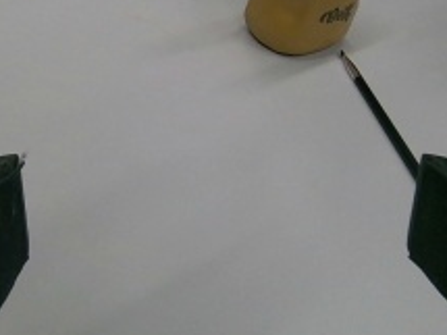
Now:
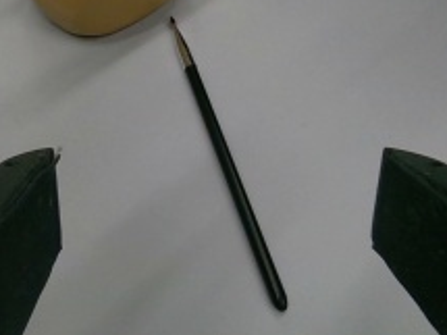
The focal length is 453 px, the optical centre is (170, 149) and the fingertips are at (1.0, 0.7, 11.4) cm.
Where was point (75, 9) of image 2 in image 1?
[286, 34]
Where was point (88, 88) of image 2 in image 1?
[290, 81]
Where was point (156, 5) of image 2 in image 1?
[331, 43]
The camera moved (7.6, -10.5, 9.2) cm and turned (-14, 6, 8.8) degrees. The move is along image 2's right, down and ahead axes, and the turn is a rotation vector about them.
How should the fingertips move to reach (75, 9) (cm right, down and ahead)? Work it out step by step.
In image 1: (286, 34)
Lens distortion: small
Corrected for the turn = (286, 34) rotated by (14, -6, -8.8) degrees = (217, -105)
Shift in x = 217 − 75 = 142 px
Pixels from centre = 217 − 170 = 47 px
Depth = (focal length × move right − pixels from centre × move ahead) / shift = (453 × 7.6 − 47 × 9.2) / 142 = (3442.8 − 432.4) / 142 = 3010.4 / 142 = 21.2 cm
Right of the camera = (x − centre x) × depth / focal length = (75 − 170) × 21.2 / 453 = -4.4 cm
Down from the camera = (y − centre y) × depth / focal length = (9 − 149) × 21.2 / 453 = -6.6 cm
From the fingertips = (right, down, depth) − fingertips = (-4.4, -6.6, 21.2) − (1.0, 0.7, 11.4) = (-5.4, -7.3, 9.8) cm
Would the fingertips close on that exact spot? no
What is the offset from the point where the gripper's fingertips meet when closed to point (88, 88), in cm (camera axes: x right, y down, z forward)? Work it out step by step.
In image 1: (290, 81)
Lens distortion: small
Corrected for the turn = (290, 81) rotated by (14, -6, -8.8) degrees = (226, -51)
Shift in y = -51 − 88 = -139 px
Pixels from centre = -51 − 149 = -200 px
Depth = (focal length × move down − pixels from centre × move ahead) / shift = (453 × (-10.5) − (-200) × 9.2) / (-139) = (-4756.5 − (-1840)) / (-139) = -2916.5 / (-139) = 21.0 cm
Right of the camera = (x − centre x) × depth / focal length = (88 − 170) × 21.0 / 453 = -3.8 cm
Down from the camera = (y − centre y) × depth / focal length = (88 − 149) × 21.0 / 453 = -2.8 cm
From the fingertips = (right, down, depth) − fingertips = (-3.8, -2.8, 21.0) − (1.0, 0.7, 11.4) = (-4.8, -3.5, 9.6) cm
Would the fingertips close on that exact spot? no
